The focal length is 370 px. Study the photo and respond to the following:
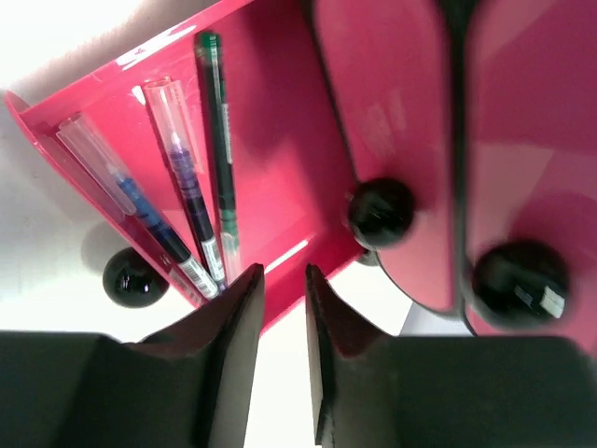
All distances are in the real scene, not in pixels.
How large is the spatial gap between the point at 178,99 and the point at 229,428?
5.29 inches

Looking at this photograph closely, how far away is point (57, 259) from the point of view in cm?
17.3

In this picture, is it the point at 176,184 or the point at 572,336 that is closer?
the point at 572,336

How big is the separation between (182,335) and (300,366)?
1.001 feet

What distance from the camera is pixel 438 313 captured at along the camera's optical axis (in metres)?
0.206

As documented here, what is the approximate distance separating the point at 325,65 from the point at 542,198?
0.087m

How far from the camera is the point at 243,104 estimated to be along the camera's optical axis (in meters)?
0.185

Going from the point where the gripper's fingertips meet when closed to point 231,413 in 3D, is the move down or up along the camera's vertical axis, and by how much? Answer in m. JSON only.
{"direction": "down", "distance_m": 0.029}

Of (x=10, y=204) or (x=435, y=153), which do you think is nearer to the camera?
(x=435, y=153)

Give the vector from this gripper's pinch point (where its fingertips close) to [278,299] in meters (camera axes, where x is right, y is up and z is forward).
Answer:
(-0.007, -0.029, 0.092)

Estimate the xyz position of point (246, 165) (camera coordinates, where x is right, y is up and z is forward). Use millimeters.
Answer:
(-29, 35, 203)

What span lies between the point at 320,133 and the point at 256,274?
0.382 feet

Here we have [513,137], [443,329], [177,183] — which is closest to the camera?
[513,137]

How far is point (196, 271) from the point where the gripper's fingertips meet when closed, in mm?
70

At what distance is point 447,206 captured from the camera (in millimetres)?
135

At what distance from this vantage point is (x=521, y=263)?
0.355ft

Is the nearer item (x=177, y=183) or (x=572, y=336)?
(x=572, y=336)

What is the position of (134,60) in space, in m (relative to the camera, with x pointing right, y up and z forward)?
(-0.055, 0.057, 0.122)

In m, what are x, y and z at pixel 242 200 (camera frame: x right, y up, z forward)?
(-0.033, 0.017, 0.212)

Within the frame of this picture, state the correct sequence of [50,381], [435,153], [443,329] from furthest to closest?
[443,329], [435,153], [50,381]

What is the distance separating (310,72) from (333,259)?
0.389 ft

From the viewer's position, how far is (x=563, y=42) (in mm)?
73

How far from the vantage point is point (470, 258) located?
0.473 ft

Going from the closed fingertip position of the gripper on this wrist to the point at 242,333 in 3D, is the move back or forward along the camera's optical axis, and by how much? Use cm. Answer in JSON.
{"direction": "back", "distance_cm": 4.4}

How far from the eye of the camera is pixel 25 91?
0.139 metres

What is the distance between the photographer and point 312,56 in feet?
0.624

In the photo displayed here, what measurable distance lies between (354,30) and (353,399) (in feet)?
0.346
